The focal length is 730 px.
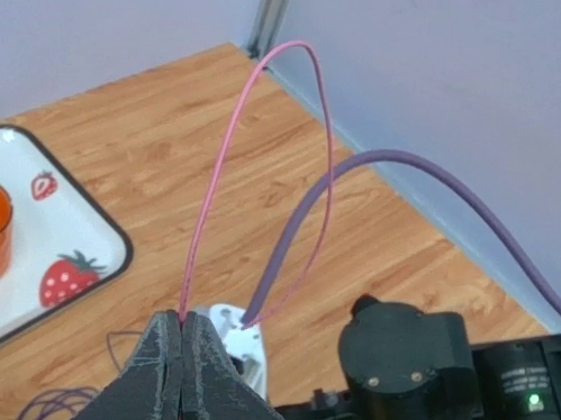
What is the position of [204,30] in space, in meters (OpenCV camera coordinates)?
(-0.115, -0.262, 1.076)

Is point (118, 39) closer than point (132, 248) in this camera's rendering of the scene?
No

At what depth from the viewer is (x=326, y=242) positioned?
0.920 m

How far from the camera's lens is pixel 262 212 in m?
0.924

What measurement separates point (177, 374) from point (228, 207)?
80.9cm

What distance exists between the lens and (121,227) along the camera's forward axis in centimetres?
82.4

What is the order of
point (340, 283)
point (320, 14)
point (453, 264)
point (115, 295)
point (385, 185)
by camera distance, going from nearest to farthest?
point (115, 295)
point (340, 283)
point (453, 264)
point (385, 185)
point (320, 14)

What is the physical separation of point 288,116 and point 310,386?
0.432 m

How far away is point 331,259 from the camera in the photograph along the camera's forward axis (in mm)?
905

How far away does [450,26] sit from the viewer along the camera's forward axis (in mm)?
947

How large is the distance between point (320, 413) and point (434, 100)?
0.639m

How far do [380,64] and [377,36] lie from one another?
3.9cm

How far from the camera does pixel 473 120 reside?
975 mm

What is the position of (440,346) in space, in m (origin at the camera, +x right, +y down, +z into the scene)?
(0.083, 0.073, 0.397)

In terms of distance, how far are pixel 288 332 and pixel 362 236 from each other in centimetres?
19.3

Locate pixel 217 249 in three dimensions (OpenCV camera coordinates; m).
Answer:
(-0.077, 0.048, 0.861)

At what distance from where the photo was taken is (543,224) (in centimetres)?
95.7

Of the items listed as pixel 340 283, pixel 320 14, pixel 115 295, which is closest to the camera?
pixel 115 295

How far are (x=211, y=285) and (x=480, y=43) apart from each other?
0.440 metres

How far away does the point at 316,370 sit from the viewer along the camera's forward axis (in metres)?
0.792

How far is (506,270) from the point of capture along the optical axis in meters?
0.991

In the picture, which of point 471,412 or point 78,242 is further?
point 78,242

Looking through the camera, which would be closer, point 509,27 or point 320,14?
point 509,27
